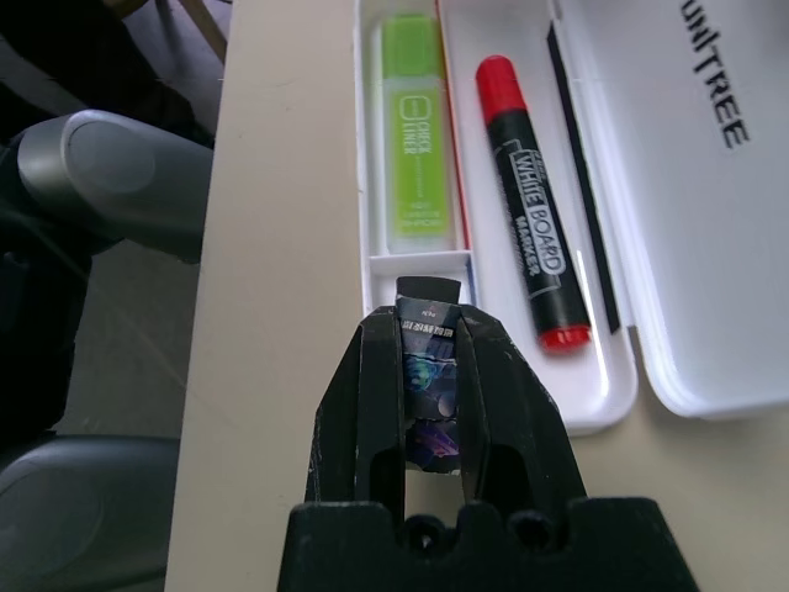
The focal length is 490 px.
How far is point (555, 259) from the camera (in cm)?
16.6
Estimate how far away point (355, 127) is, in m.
0.210
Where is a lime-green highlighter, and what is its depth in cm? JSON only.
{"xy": [417, 147], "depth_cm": 18.8}
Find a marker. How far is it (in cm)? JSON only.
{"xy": [560, 315], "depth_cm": 16.0}
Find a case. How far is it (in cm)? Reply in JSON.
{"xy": [656, 99], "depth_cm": 16.1}
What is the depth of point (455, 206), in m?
0.185
